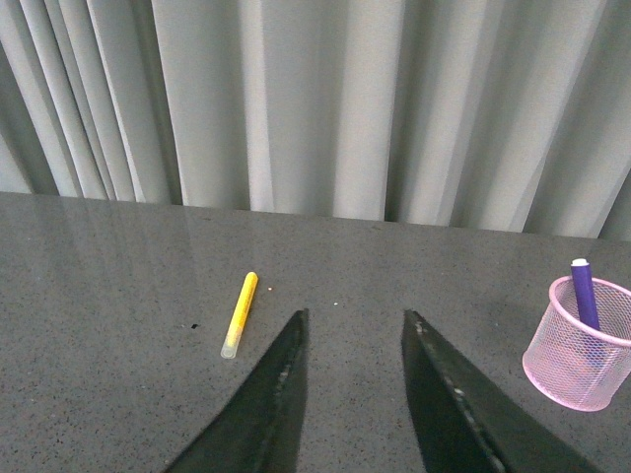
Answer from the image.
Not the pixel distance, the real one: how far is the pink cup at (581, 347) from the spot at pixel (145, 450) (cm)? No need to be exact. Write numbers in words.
thirty-eight centimetres
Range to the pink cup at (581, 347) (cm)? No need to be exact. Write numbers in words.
thirty-four centimetres
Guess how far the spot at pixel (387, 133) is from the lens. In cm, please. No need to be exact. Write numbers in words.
fifty-nine centimetres
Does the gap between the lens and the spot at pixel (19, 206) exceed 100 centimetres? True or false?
false
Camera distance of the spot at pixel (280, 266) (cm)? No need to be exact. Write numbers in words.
fifty-five centimetres
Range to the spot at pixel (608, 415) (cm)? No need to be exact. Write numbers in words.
thirty-six centimetres
